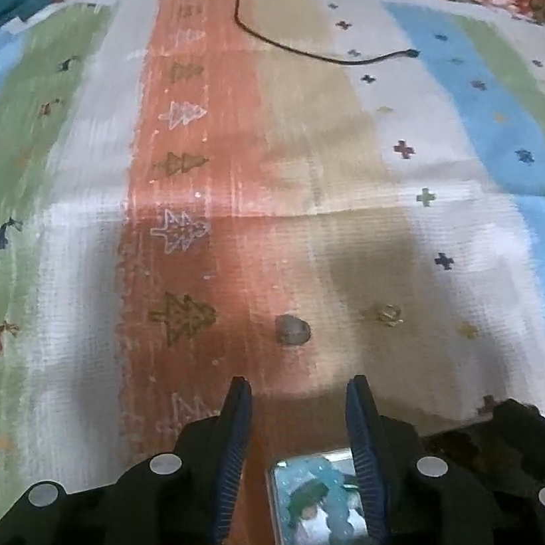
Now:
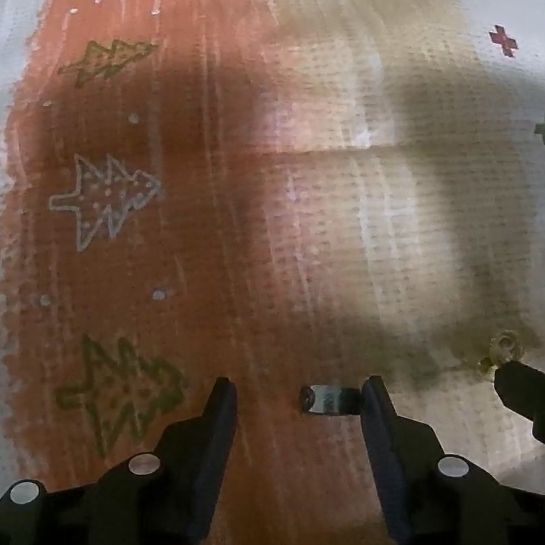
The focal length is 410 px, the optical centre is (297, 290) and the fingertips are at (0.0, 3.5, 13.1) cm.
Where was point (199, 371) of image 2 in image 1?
[225, 311]
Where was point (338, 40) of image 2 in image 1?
[302, 159]
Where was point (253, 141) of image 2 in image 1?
[256, 210]
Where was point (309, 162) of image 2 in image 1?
[284, 220]
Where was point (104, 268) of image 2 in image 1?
[179, 262]
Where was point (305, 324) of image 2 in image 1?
[279, 294]
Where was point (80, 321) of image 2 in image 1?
[165, 284]
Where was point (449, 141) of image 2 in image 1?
[360, 209]
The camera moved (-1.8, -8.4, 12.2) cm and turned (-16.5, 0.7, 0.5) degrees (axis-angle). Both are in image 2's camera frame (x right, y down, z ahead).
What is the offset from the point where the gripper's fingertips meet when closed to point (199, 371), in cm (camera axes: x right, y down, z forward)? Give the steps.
Same point in image 1: (225, 311)
Lens distortion: small
With the camera's turn undone = (225, 311) rotated by (16.5, -0.7, -0.5) degrees = (217, 192)
Disparity in y = 192 - 371 = -179 px
Pixels from centre = 192 - 290 = -98 px
Depth = (focal length * move down - pixels from centre * move ahead) / disparity = (410 * (-8.4) - (-98) * 12.2) / (-179) = (-3444 - (-1195.6)) / (-179) = -2248.4 / (-179) = 12.6 cm
Right of the camera ~ -3.1 cm
Down from the camera ~ 2.6 cm
Offset = (right, down, depth) - fingertips = (-3.1, 2.6, 12.6) - (0.0, 3.5, 13.1) = (-3.1, -0.9, -0.5) cm
Would closing now pinch that exact spot? maybe
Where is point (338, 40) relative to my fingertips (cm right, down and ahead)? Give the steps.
Same point in image 1: (302, 159)
Lens distortion: too large to triangulate
Estimated depth ~ 15.0 cm
Right of the camera ~ 1.7 cm
Down from the camera ~ -10.6 cm
Offset = (right, down, depth) - fingertips = (1.7, -10.6, 15.0) - (0.0, 3.5, 13.1) = (1.7, -14.1, 1.9) cm
Would closing now pinch that exact spot? no
